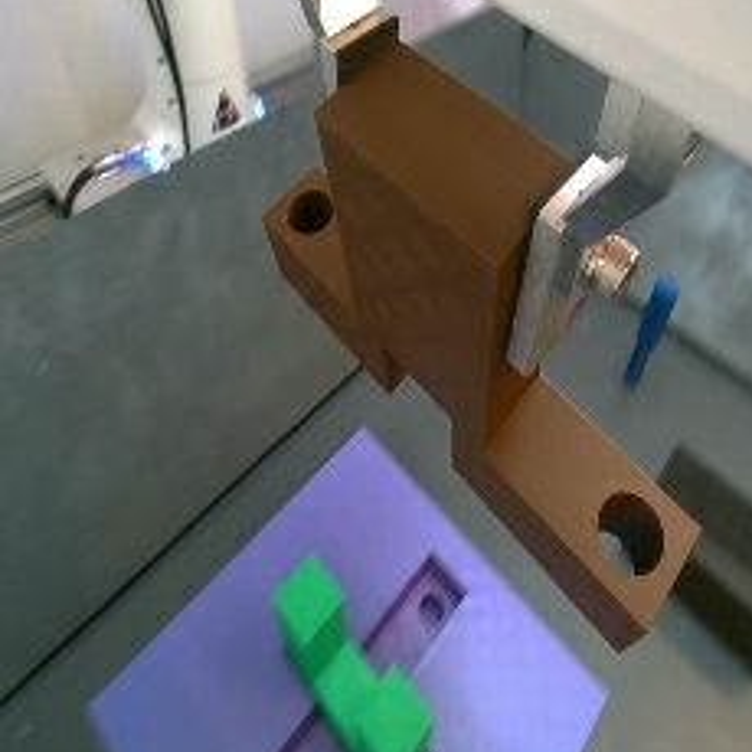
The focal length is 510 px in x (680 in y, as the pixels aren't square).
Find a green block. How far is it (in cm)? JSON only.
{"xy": [393, 730], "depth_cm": 25.9}
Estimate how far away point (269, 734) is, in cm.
30.5
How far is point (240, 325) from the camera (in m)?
0.459
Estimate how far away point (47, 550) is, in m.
0.369
